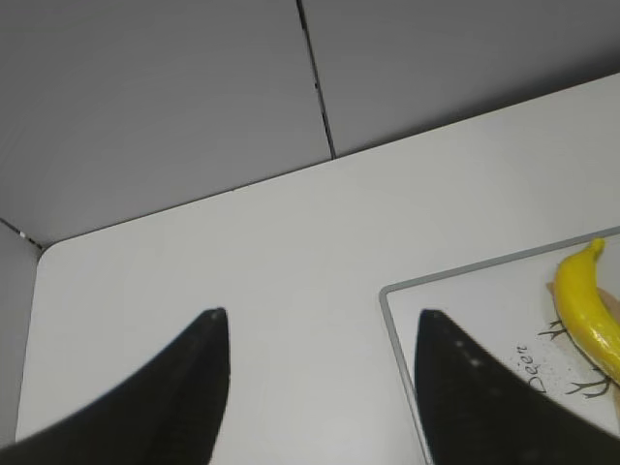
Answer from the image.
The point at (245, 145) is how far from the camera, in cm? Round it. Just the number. 56
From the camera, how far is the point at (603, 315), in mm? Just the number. 405
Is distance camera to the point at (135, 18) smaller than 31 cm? no
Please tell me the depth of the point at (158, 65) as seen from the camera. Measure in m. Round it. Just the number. 0.45
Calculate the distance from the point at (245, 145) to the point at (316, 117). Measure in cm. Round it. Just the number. 9
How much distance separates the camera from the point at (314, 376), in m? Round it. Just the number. 0.47
